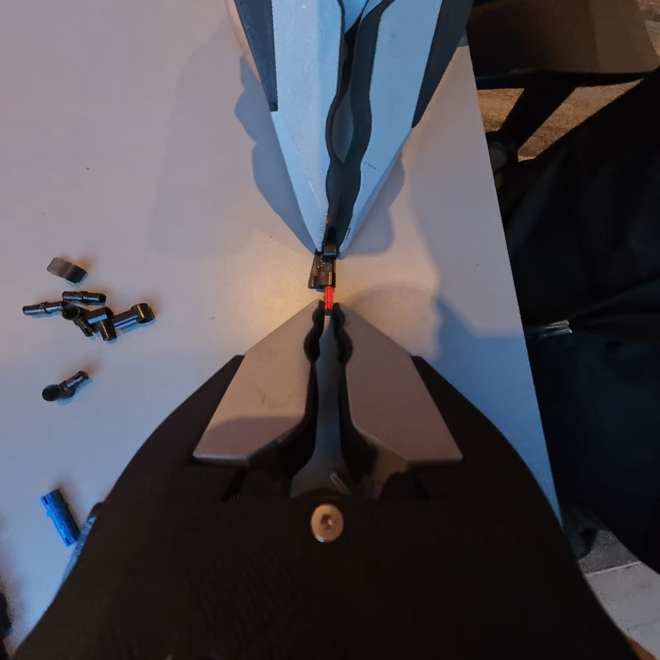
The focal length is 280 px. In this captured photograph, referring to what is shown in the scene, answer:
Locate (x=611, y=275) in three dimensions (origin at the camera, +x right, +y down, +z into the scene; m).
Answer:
(0.155, -0.030, 0.153)

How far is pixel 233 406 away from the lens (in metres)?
0.077

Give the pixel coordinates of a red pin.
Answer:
(328,298)

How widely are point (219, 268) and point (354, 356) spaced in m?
0.097

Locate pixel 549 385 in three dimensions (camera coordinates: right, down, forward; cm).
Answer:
(14.4, 3.6, 18.1)

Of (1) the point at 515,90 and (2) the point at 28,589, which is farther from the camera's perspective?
(1) the point at 515,90

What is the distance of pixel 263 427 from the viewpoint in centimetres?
7.1

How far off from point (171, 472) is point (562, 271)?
22.6 centimetres

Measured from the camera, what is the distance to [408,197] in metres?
0.176

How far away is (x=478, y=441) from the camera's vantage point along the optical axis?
68 millimetres

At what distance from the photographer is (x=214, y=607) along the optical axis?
0.041 metres

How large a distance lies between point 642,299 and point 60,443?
285 mm

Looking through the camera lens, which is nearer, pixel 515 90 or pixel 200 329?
pixel 200 329

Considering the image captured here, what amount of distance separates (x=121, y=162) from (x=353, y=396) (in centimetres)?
17.7

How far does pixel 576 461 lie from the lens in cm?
18.1

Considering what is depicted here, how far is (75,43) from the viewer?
0.515 feet

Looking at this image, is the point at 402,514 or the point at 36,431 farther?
the point at 36,431

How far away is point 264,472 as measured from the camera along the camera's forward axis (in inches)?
2.47
